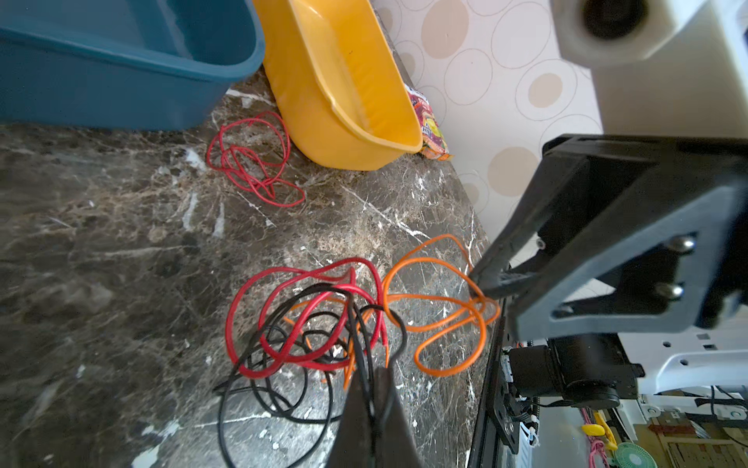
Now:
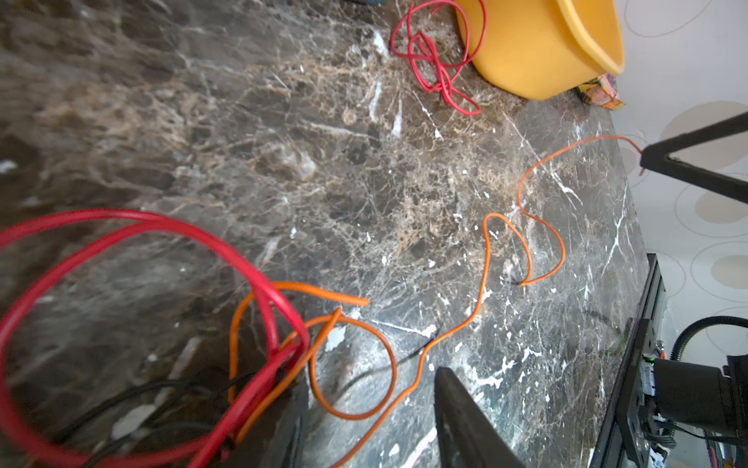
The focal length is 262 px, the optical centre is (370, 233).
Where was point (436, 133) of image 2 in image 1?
[267, 222]
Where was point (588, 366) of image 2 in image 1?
[455, 377]
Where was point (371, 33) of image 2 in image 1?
[182, 152]
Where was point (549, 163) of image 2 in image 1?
[395, 216]
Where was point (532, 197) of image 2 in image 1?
[379, 249]
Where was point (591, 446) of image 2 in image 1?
[467, 448]
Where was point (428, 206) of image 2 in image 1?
[262, 291]
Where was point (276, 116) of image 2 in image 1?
[55, 258]
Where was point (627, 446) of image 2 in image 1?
[500, 434]
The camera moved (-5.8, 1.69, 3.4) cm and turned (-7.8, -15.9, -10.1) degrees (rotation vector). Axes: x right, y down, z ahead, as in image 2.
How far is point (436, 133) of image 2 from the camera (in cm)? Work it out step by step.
In image 1: (267, 222)
Lens distortion: small
With the camera's turn undone = (267, 222) rotated by (7.8, 15.9, 10.1) degrees = (349, 177)
Parallax in x = 349 − 436 = -87 px
Pixels from centre = 349 − 370 = -21 px
Depth = (focal length × move right − pixels from centre × move ahead) / parallax = (262 × (-5.8) − (-21) × 3.4) / (-87) = (-1519.6 − (-71.4)) / (-87) = -1448.2 / (-87) = 16.6 cm
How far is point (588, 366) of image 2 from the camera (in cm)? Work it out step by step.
In image 1: (455, 377)
Lens distortion: small, but non-square pixels can throw off triangulation
Estimated depth ≈ 25.7 cm
